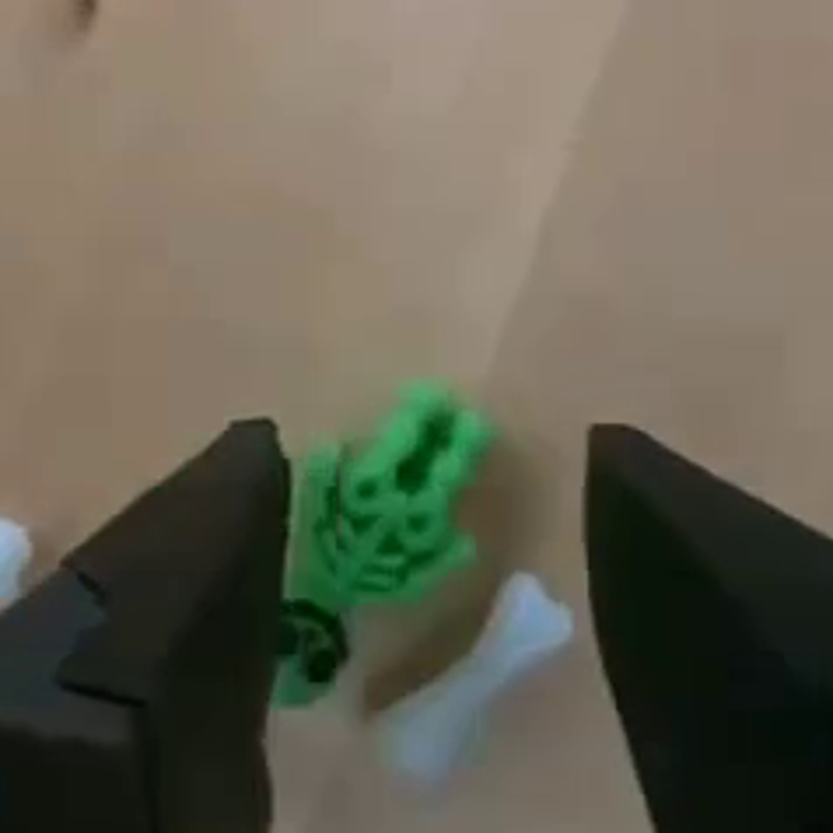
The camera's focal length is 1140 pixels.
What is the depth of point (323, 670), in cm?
11.3
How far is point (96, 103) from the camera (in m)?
0.11
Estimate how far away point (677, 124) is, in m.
0.12
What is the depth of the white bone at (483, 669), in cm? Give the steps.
Physical size ≈ 2.5 cm
Opposite edges: (392, 765), (554, 595)
Size in the image = sqrt((554 - 392)^2 + (765 - 595)^2) = 235 px
Distance = focal length * physical size / size in the image = 1140 * 2.5 / 235 = 12.1 cm
